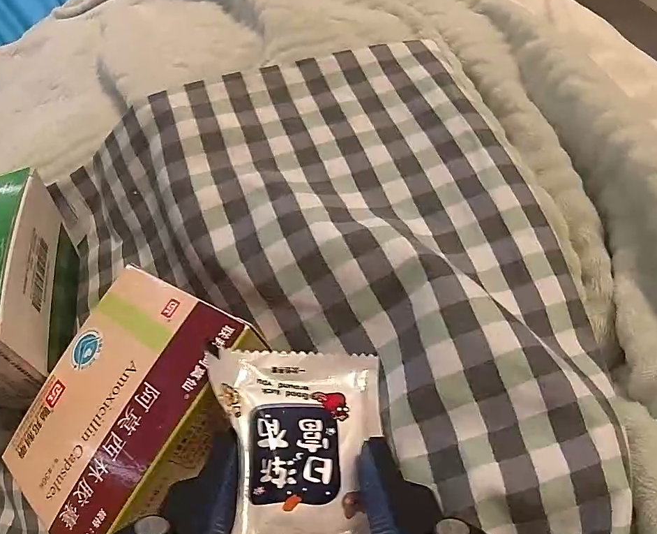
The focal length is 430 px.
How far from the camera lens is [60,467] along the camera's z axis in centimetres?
11.9

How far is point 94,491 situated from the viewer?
0.364 ft

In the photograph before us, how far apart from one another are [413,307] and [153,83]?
0.214 m

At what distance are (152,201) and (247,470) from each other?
13.8cm

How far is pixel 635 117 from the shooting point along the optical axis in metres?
0.164

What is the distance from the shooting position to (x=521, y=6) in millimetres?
236

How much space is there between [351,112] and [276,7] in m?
0.121

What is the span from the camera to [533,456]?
0.319 ft

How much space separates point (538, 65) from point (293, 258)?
0.624 feet

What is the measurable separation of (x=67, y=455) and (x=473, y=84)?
0.261 m

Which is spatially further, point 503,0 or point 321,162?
point 503,0

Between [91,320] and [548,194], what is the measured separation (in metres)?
0.197

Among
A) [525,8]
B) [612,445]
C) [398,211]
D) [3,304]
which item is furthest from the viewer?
[525,8]

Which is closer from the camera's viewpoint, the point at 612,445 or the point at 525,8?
the point at 612,445

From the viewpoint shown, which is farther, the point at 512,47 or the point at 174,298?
the point at 512,47

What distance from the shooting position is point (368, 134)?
18.6cm

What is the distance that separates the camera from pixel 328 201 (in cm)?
16.5

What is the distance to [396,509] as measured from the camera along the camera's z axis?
79 millimetres

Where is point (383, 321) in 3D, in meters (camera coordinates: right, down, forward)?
(0.017, 0.016, 0.130)

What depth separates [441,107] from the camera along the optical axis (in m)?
0.181

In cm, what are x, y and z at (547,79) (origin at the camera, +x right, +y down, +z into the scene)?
(12.2, -10.9, 20.3)

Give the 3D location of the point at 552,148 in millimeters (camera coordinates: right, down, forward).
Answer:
(111, -63, 189)

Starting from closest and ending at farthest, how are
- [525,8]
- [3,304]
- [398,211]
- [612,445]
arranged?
[612,445], [3,304], [398,211], [525,8]
